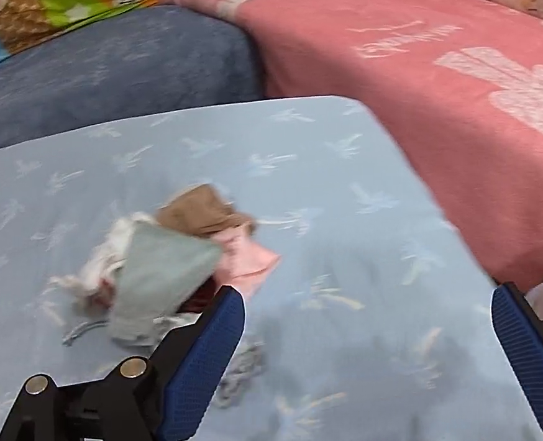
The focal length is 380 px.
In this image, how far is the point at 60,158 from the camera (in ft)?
1.444

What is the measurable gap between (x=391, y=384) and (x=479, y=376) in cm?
6.8

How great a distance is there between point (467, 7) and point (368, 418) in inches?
34.92

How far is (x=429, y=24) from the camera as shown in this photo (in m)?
0.629

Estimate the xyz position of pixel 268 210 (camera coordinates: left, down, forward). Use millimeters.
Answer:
(3, -10, 367)

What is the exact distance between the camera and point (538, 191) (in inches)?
14.92

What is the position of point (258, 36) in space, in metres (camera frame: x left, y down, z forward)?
(0.040, -0.357, 0.697)

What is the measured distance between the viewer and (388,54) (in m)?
0.515

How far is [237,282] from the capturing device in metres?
0.306

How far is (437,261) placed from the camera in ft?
1.037

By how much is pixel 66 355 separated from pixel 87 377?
0.093 feet

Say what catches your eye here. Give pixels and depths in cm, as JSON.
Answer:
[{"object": "light-blue covered table", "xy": [348, 177], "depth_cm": 39.5}]

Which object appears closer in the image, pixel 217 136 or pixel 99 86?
pixel 217 136

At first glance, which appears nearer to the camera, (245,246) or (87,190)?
(245,246)

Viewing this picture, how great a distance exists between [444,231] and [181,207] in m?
0.242

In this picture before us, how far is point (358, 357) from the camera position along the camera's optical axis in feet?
0.860

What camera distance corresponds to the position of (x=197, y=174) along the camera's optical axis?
405 mm
